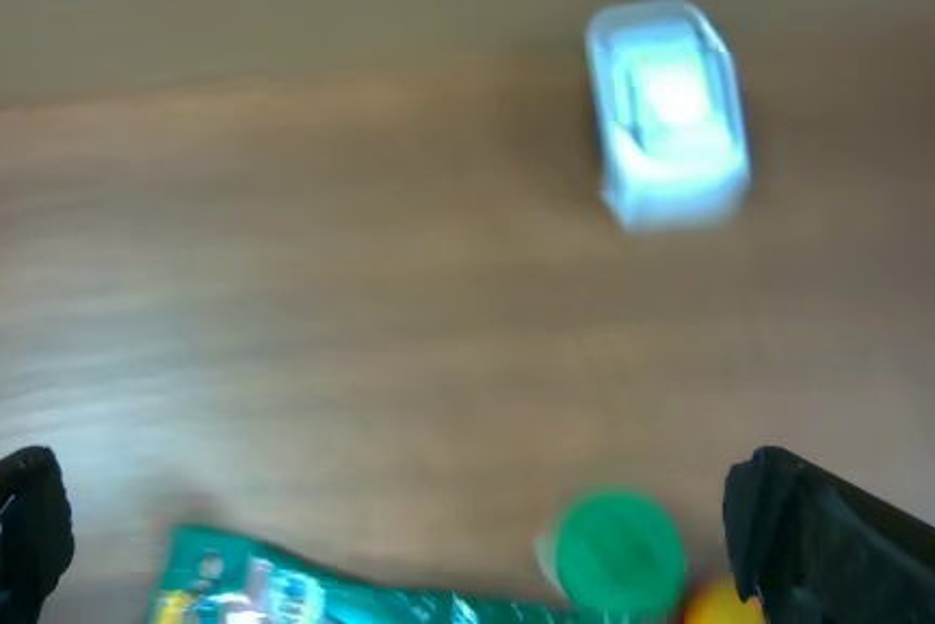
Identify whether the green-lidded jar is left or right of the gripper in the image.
Right.
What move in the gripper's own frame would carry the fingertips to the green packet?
Left 10.6 centimeters, then down 30.8 centimeters, then forward 22.1 centimeters.
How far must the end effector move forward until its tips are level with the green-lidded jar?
Roughly 18.2 centimeters.
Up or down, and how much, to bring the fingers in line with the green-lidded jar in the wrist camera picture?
Down 23.6 centimeters.
